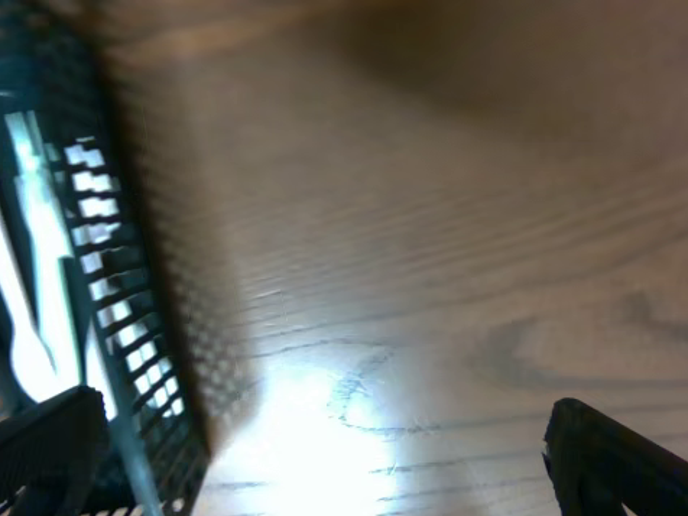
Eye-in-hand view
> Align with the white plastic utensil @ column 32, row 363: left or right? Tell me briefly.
Hmm, left.
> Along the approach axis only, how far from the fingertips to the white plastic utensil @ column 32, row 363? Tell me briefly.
Looks like 14.8 centimetres.
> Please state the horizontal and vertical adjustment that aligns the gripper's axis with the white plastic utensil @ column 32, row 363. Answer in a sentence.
You'd move 17.0 centimetres to the left and 9.7 centimetres down.
